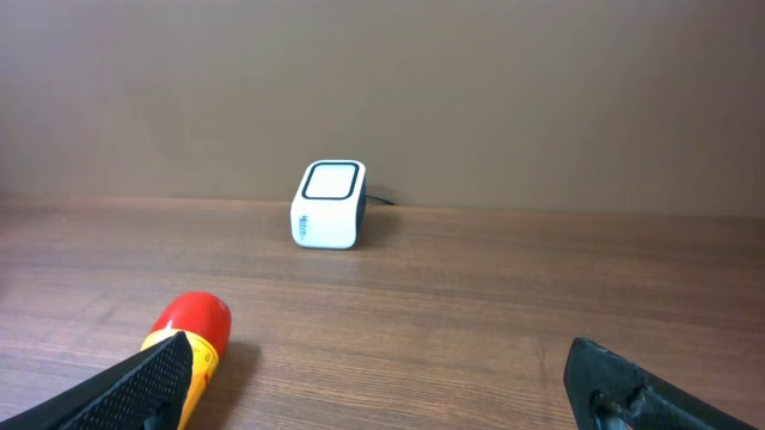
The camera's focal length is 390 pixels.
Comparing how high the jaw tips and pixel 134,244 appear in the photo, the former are lower.
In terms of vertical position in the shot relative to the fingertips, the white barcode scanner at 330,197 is further up.
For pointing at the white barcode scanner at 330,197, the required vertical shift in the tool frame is down.
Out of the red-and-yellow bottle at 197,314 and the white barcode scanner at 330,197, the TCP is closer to the red-and-yellow bottle.
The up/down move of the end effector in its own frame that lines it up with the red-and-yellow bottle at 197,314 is 13.7 cm down.
